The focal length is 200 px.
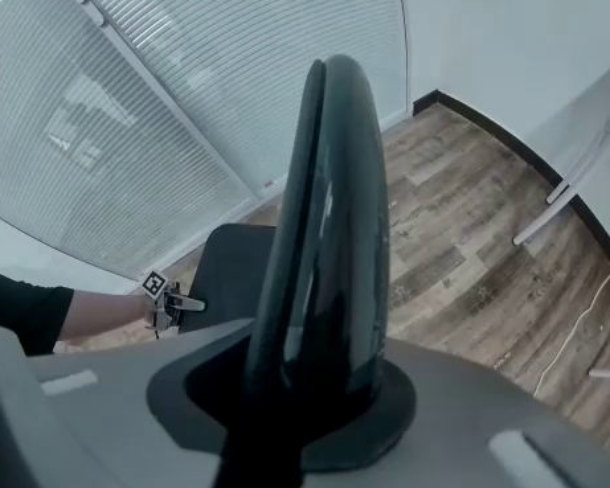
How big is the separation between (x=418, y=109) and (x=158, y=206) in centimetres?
176.3

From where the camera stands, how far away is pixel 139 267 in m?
1.152

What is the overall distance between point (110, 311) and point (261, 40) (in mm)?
978

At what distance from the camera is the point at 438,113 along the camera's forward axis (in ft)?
3.603

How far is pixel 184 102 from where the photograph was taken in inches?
22.37

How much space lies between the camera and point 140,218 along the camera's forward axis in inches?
34.66

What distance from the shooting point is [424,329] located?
0.765 meters

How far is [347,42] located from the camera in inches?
24.50

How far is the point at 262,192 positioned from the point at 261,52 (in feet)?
2.363

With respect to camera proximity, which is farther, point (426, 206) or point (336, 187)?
point (426, 206)

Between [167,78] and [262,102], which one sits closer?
[167,78]

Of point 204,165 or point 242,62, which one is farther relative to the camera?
point 204,165

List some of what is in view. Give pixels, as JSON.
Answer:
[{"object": "thin cable", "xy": [573, 331]}]

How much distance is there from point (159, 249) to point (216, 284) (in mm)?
927

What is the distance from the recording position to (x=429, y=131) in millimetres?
1065

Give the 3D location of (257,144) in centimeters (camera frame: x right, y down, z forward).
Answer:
(-22.6, -47.6, 86.9)

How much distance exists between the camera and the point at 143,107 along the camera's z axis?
0.505 m

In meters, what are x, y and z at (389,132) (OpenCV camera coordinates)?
(0.565, -0.709, 1.139)
